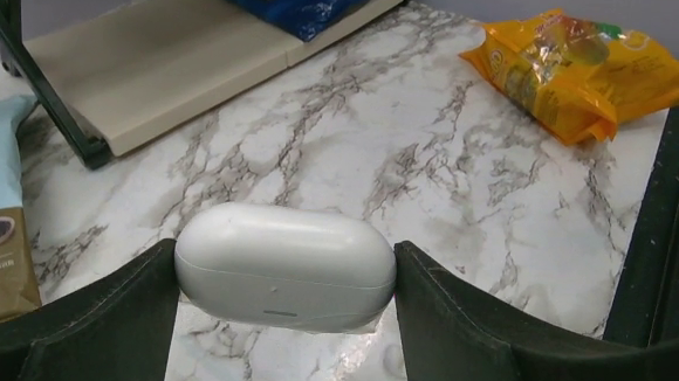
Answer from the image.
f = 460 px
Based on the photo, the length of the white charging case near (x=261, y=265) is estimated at 63 mm.
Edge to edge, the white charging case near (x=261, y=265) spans 34 mm.
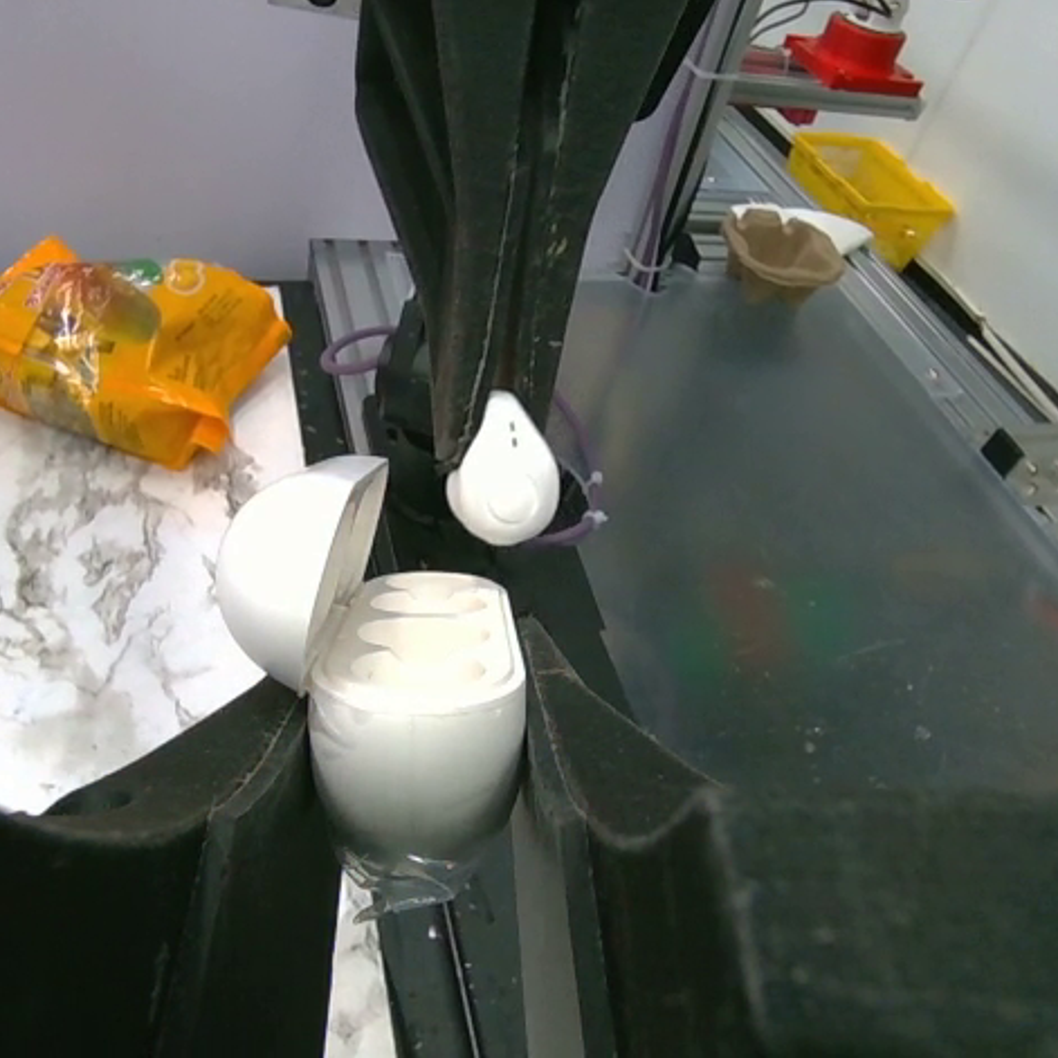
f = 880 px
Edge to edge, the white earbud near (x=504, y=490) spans 15 mm.
